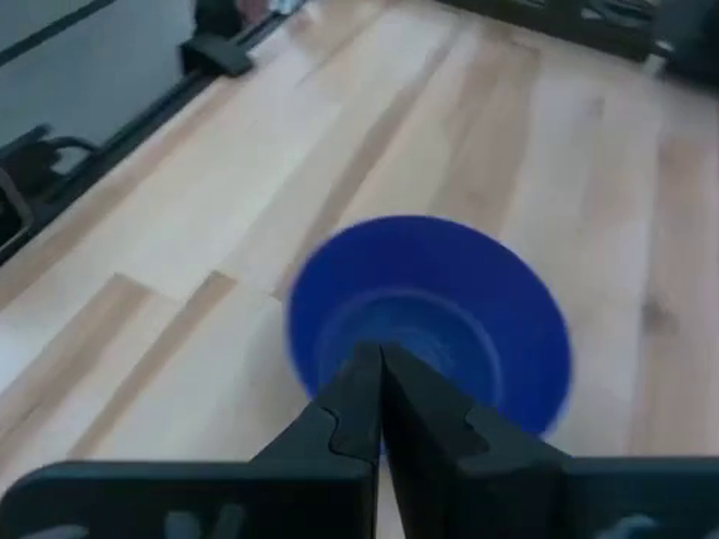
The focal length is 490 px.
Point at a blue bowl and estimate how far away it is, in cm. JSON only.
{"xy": [411, 282], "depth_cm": 25.2}
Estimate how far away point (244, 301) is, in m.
0.25
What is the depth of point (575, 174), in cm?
33.0
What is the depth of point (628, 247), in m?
0.29
